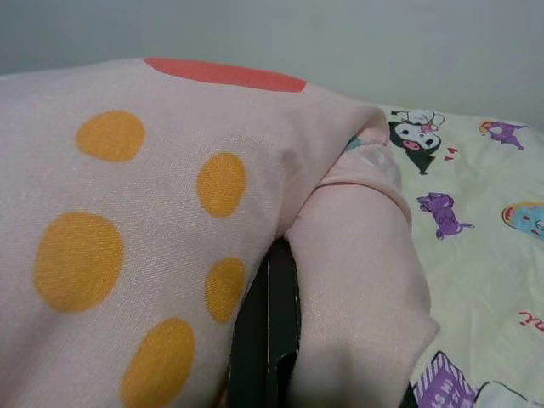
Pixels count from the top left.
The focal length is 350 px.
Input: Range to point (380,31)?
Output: Depth: 0.835 m.
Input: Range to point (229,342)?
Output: Depth: 0.068 m.
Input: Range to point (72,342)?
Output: Depth: 0.057 m.
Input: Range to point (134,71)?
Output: Depth: 0.087 m.
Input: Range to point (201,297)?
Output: Depth: 0.065 m.
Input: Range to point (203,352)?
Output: Depth: 0.064 m.
